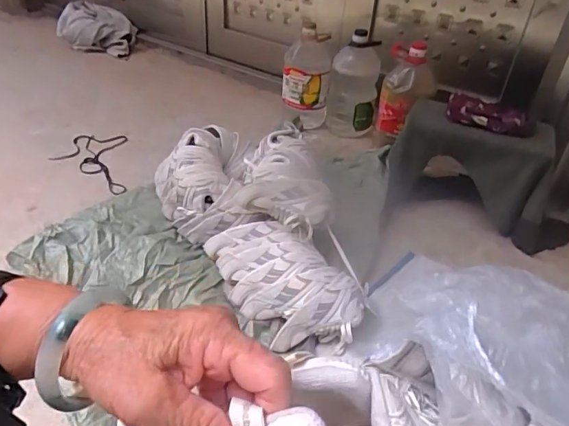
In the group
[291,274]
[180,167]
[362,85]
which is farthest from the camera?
[362,85]

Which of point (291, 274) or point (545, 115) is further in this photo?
point (545, 115)

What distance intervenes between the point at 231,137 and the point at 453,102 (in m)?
0.594

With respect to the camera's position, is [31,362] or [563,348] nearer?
[31,362]

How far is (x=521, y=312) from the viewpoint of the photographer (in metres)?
0.689

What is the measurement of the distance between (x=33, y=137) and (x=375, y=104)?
1.169 metres

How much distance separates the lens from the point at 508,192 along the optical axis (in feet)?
3.765

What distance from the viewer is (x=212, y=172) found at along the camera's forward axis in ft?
3.617

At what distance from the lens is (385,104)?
4.631 feet

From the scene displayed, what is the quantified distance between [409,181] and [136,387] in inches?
45.74

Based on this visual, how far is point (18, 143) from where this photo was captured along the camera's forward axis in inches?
59.18

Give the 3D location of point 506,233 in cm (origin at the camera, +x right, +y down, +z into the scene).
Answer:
(56.3, 5.1, 118.1)

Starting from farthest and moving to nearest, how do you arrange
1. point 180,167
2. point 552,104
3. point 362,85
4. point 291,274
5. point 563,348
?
point 362,85 → point 552,104 → point 180,167 → point 291,274 → point 563,348

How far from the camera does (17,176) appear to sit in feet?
4.601

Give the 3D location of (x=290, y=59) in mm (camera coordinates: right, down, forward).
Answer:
(17, -530, 1551)

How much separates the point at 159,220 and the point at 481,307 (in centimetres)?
79.0

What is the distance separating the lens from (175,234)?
1.129 metres

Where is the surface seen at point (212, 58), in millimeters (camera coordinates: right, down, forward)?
(-335, -718, 2077)

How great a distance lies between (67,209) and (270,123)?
77.6 cm

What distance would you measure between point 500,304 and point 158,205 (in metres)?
0.893

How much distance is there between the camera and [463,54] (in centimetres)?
146.3

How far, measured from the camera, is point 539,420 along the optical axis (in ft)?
1.902

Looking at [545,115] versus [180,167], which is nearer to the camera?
[180,167]
